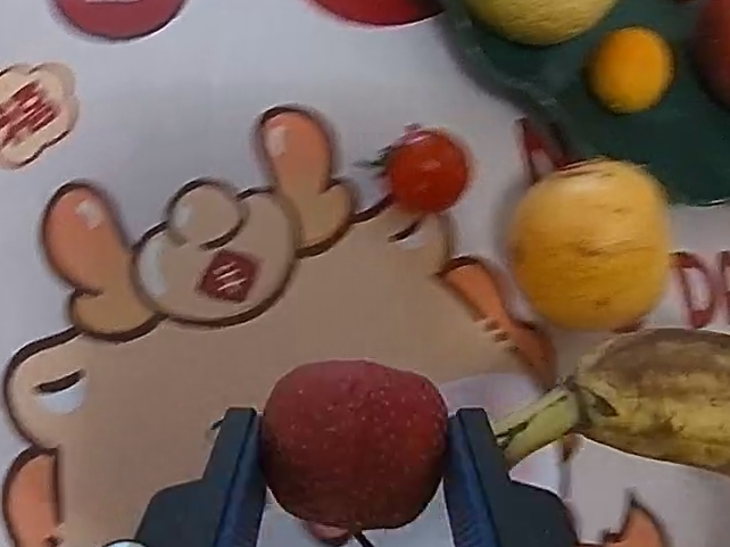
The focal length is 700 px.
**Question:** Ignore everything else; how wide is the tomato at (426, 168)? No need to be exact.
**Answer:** 26 millimetres

